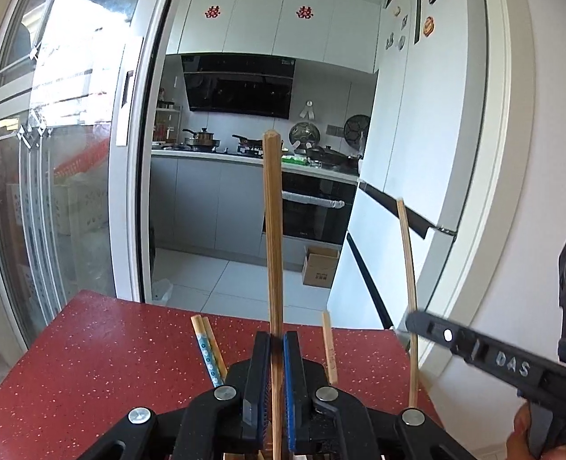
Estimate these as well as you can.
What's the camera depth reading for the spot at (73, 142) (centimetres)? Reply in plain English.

The depth is 42.8 cm.

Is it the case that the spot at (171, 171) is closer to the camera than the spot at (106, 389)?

no

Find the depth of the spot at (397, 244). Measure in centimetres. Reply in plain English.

69.2 cm.

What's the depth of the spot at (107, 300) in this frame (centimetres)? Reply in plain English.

Roughly 49.0 cm.

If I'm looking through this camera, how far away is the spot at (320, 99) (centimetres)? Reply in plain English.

203.6 cm, roughly.

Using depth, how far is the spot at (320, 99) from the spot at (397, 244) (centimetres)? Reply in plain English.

172.9 cm

